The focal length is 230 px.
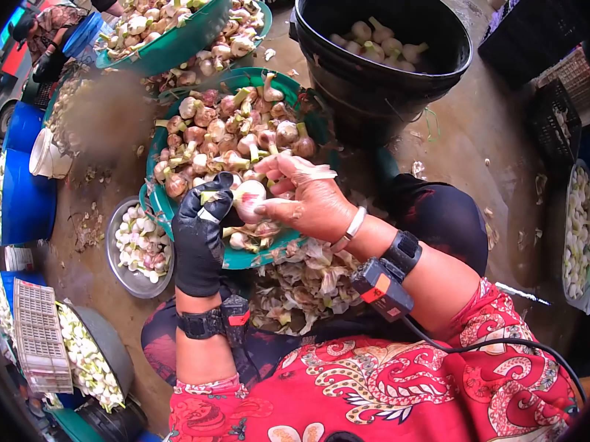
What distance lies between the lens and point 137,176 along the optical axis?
75.0 centimetres

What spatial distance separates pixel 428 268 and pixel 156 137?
718 millimetres

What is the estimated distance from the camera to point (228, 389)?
238mm

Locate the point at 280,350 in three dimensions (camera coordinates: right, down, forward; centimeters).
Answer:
(-2.8, 24.4, 37.7)

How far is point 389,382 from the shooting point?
0.520ft

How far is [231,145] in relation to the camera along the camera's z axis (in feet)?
1.914

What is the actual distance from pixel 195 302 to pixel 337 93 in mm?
433

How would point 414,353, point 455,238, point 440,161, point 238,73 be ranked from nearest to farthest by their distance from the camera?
point 414,353, point 455,238, point 238,73, point 440,161

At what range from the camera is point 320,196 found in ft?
0.737

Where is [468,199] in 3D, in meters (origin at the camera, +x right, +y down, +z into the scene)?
(0.241, -0.027, 0.247)

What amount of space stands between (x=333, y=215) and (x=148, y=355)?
1.178 ft

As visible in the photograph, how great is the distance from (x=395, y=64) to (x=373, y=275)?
0.537m

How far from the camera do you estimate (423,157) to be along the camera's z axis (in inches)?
25.25

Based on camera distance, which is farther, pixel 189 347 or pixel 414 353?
pixel 189 347

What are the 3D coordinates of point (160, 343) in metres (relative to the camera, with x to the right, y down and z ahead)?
(-0.210, 0.195, 0.271)

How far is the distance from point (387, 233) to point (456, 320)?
13.4 centimetres

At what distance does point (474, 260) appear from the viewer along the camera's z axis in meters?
0.220

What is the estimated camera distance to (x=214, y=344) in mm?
252

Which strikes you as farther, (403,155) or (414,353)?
(403,155)

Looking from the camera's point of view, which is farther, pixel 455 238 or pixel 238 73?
pixel 238 73

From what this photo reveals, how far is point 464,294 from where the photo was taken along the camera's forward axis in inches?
7.34

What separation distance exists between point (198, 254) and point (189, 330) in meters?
0.103

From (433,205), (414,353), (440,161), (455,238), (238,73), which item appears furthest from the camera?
(440,161)
